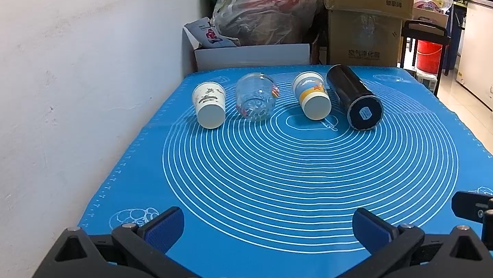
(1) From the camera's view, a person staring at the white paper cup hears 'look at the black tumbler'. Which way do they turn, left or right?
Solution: right
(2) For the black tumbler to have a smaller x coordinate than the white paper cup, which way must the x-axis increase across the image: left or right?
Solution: left
